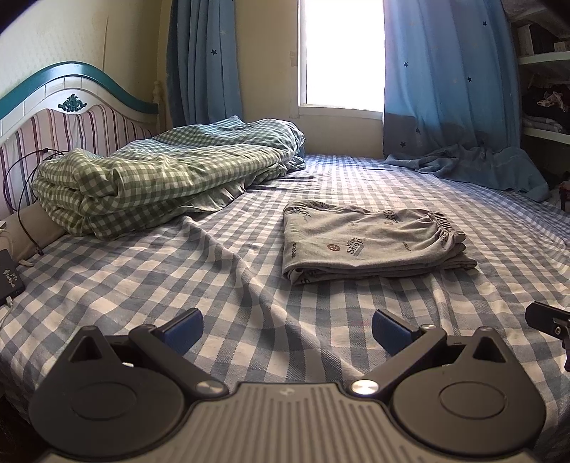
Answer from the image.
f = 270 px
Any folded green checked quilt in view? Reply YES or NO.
YES
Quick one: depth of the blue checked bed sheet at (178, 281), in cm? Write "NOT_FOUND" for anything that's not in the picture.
29.8 cm
